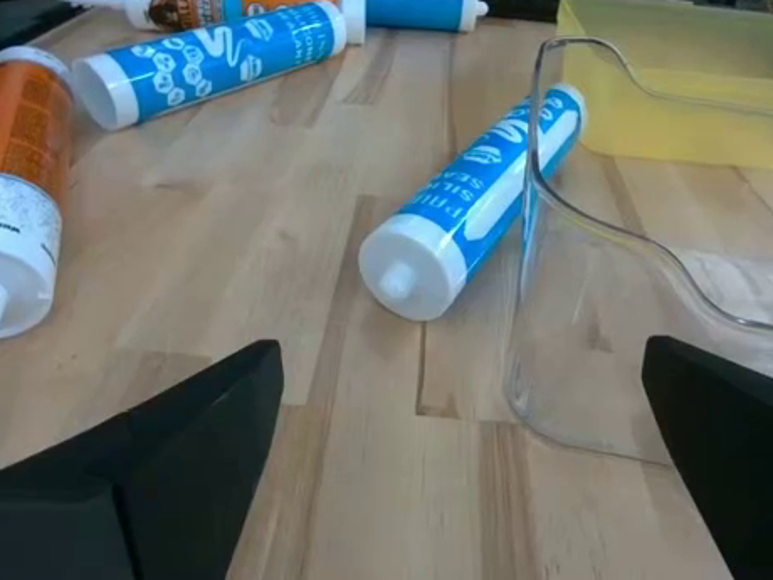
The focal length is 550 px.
Relative move from jaws to the orange label near [14, 142]? Roughly is fine. Write numbers in words.
left eight inches / up one inch / forward seven inches
